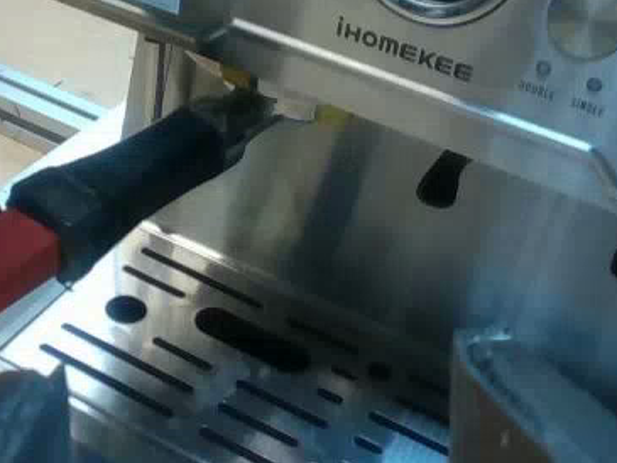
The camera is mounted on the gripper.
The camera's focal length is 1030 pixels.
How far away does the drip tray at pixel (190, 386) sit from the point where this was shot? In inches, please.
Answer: 16.9 inches.
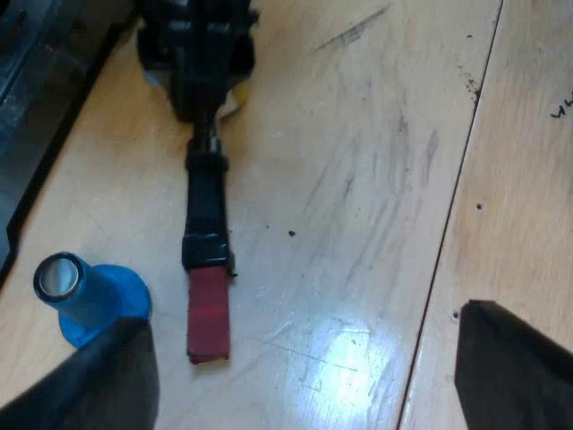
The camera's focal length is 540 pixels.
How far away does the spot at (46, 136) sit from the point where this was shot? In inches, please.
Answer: 12.9 inches.
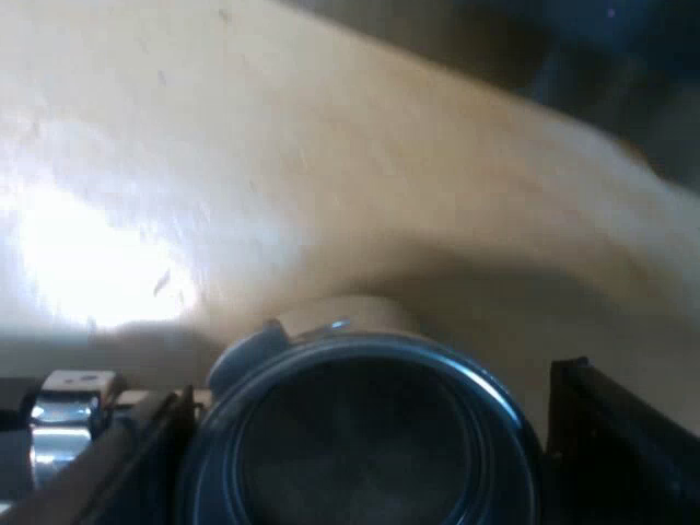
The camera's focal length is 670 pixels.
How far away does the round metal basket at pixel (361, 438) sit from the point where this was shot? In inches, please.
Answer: 5.1 inches.
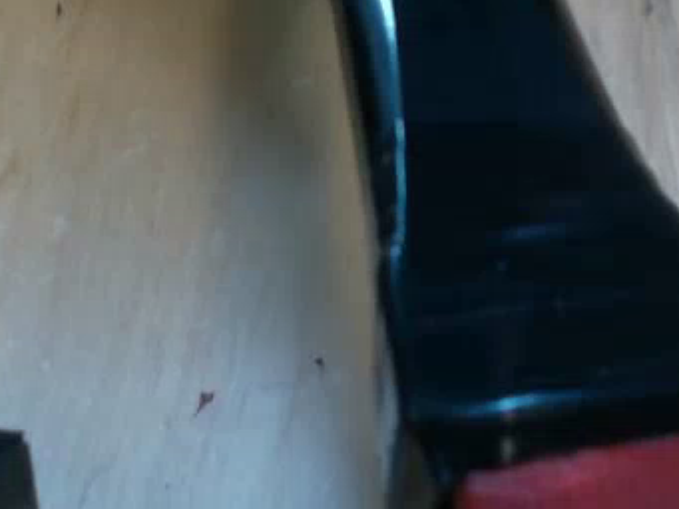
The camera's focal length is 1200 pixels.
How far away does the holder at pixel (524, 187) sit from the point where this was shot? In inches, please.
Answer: 3.6 inches.
